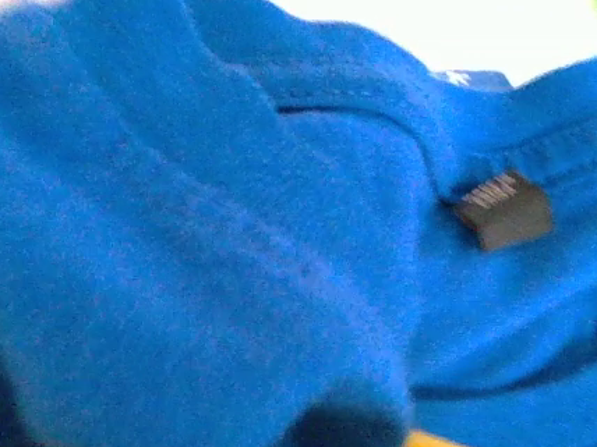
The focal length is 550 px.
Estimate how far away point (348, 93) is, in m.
0.114
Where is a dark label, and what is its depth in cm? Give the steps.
Position in the image: (504, 209)
Edges: (470, 233), (544, 191)
Size in the image = √((544 − 470)² + (233 − 191)²) = 85 px
True size ≈ 1.9 cm
Depth = focal length × true size / size in the image = 550 × 1.9 / 85 = 12.3 cm
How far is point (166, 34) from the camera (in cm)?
9.0
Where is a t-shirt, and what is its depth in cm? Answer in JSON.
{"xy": [187, 230], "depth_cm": 7.0}
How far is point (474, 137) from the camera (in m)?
0.135
